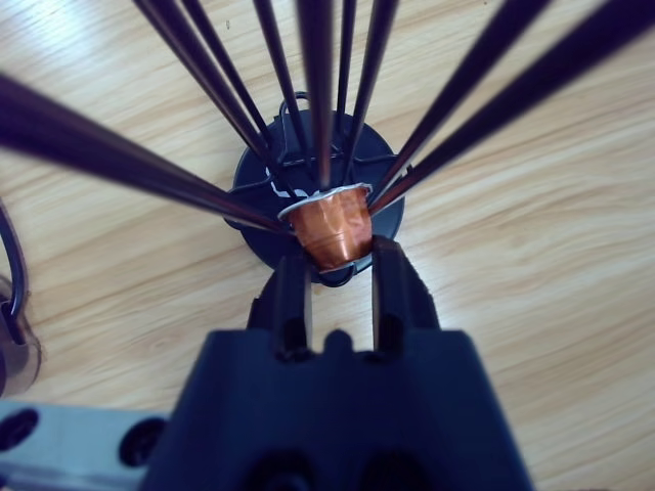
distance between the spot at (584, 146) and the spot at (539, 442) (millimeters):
210
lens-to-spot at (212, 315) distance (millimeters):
206
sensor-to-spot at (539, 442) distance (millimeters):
216
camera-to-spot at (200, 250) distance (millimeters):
204
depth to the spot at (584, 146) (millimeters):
203
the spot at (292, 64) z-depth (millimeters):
195
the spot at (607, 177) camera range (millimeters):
204
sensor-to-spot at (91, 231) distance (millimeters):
202
